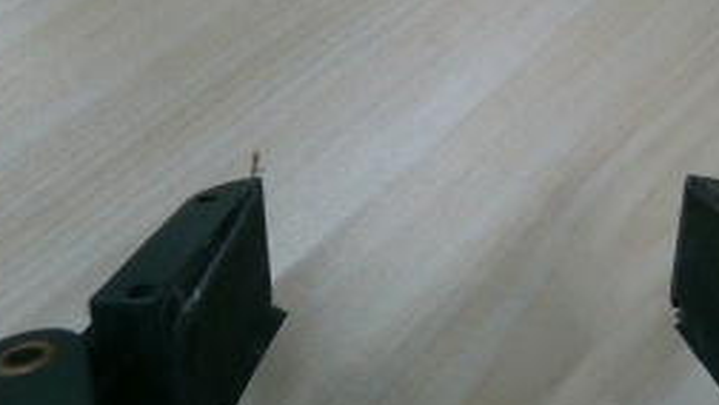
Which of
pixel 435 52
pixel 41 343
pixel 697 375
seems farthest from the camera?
pixel 435 52

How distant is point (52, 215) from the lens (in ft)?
0.409

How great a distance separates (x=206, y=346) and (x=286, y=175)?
0.058 meters

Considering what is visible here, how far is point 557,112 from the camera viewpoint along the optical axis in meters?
0.134

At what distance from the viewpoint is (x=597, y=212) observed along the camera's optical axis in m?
0.126

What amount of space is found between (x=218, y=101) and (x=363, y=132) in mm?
32

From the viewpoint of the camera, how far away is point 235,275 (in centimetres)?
8.3

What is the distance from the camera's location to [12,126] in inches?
5.18

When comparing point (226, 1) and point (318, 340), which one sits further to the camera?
point (226, 1)

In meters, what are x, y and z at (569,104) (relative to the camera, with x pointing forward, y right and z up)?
(0.135, 0.048, 0.022)

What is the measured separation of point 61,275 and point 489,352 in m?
0.080

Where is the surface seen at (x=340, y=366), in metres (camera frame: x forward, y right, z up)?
(0.114, -0.003, -0.029)

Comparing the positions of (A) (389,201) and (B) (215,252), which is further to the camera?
(A) (389,201)

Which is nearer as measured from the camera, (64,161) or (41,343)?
(41,343)

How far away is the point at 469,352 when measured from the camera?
11.5cm

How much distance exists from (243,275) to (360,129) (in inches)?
2.15

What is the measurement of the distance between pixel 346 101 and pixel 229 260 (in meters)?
0.063

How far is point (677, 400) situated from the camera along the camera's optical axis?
11.2 cm

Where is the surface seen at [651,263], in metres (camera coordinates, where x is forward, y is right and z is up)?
(0.121, 0.060, -0.013)

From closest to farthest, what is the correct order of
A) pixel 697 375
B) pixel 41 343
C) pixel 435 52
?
pixel 41 343, pixel 697 375, pixel 435 52

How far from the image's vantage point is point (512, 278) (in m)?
0.120

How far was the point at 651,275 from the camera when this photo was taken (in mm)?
121

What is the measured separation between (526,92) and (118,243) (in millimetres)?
90
